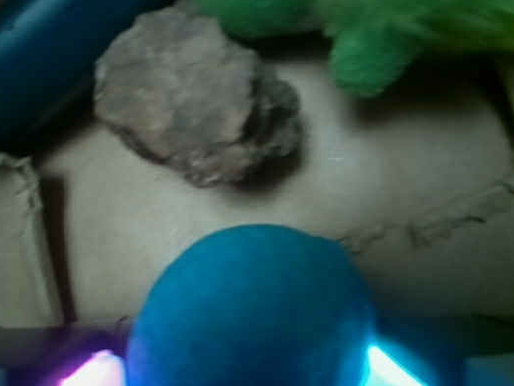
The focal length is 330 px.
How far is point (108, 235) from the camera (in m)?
0.08
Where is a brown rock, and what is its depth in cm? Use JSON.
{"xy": [192, 90], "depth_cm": 4.7}
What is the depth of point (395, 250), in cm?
6.4
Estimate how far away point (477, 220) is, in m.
0.06
